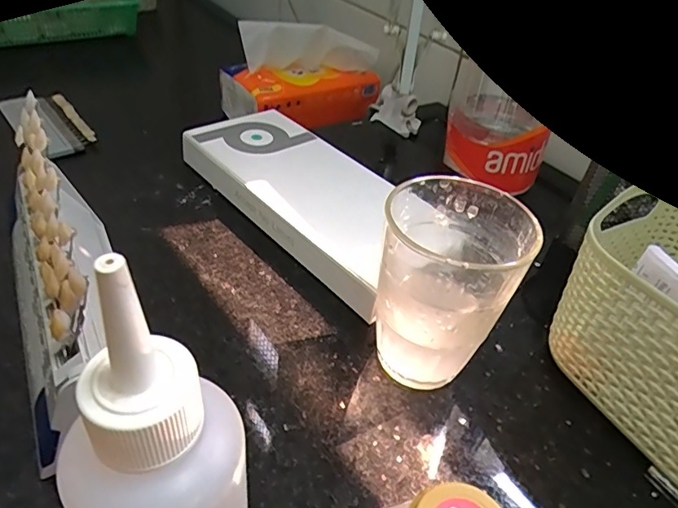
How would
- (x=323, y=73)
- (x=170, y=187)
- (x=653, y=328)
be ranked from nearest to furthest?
(x=653, y=328) → (x=170, y=187) → (x=323, y=73)

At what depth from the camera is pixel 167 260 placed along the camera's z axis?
0.309m

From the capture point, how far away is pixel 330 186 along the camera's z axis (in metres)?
0.394

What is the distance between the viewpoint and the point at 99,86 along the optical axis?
2.345 feet

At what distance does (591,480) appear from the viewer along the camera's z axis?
0.231 meters

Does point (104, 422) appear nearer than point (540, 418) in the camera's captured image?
Yes

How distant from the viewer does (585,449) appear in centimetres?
24.3

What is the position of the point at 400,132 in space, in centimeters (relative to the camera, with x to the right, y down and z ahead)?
(6.3, -12.4, 50.9)

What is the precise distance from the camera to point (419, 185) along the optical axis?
236 mm

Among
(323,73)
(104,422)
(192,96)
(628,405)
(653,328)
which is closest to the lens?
(104,422)

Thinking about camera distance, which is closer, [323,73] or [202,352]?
[202,352]

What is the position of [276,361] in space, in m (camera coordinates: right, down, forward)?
(-0.033, 0.056, 0.262)

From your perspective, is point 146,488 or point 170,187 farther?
point 170,187

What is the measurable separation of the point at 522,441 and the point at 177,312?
19.3cm

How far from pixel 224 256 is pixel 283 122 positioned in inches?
5.50

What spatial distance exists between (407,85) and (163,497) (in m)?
0.419

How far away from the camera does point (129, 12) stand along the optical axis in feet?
2.744

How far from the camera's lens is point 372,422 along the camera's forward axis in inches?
9.48

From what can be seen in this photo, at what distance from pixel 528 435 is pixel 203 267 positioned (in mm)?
206

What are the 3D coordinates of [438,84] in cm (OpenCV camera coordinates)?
(11.3, -19.2, 56.2)

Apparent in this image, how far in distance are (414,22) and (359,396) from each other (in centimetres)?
33.8

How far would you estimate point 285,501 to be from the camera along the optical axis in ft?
0.681

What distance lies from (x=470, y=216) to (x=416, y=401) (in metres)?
0.098
